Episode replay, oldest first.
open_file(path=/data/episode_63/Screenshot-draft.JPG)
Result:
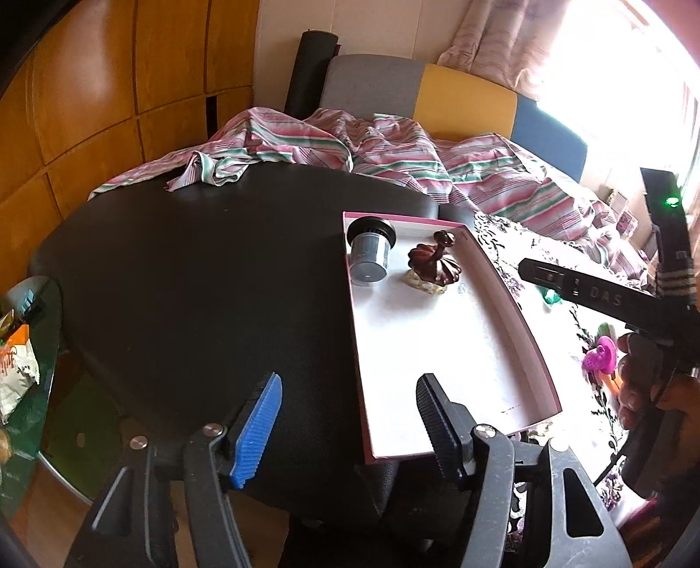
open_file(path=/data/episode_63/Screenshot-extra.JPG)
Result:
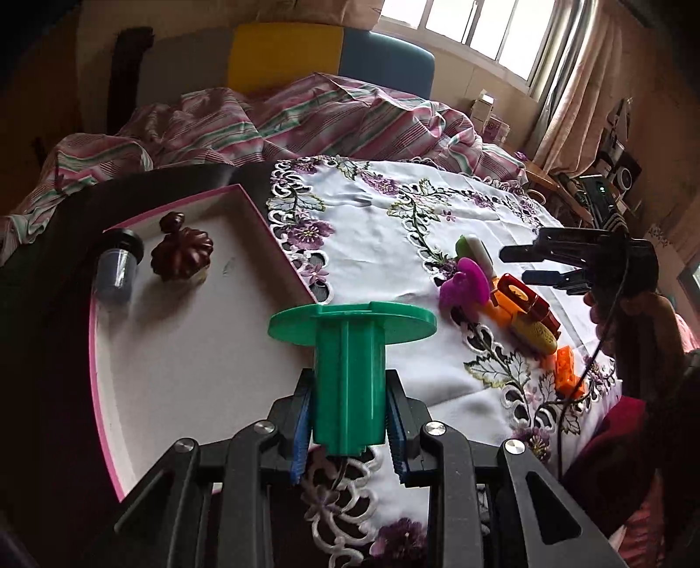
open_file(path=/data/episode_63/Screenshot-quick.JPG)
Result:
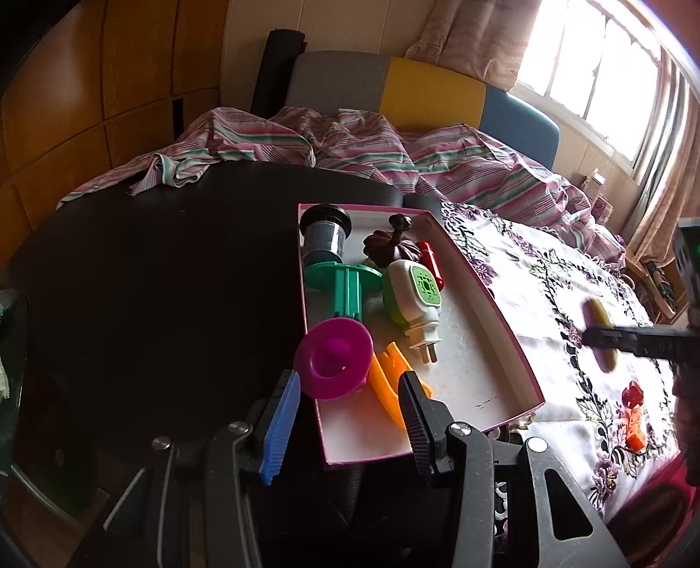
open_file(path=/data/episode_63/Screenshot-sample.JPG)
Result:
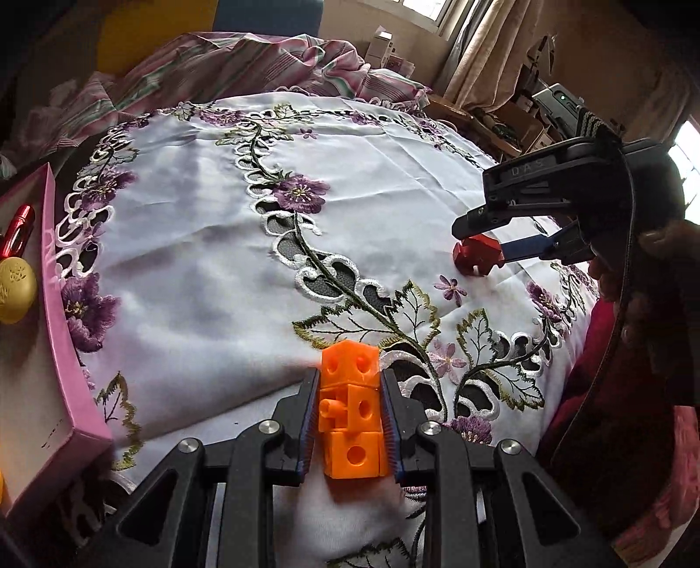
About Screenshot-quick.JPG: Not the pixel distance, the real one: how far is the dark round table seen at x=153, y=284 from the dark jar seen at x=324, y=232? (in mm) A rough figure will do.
206 millimetres
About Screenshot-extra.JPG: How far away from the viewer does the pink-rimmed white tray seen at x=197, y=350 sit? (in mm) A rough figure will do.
191 millimetres
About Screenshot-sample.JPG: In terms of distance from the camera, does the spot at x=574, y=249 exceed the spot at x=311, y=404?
yep
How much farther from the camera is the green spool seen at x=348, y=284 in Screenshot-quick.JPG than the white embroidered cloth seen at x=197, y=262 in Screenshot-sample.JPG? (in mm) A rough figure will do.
82 millimetres
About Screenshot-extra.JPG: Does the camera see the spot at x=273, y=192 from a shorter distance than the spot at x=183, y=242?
nope
